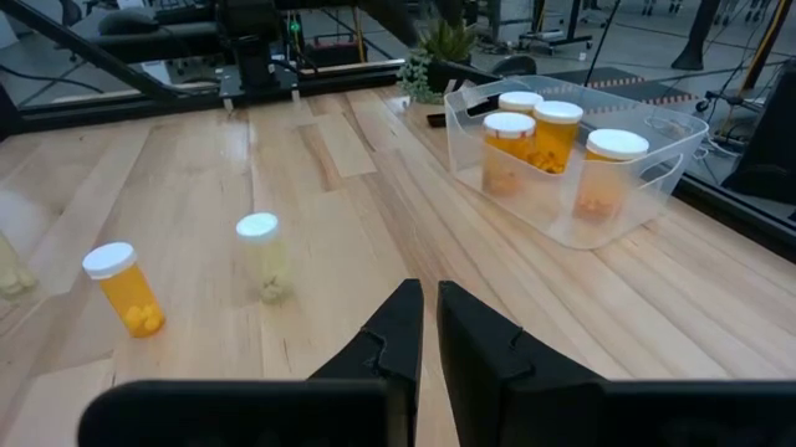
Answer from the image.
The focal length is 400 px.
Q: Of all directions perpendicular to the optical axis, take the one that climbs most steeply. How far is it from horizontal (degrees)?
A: 55 deg
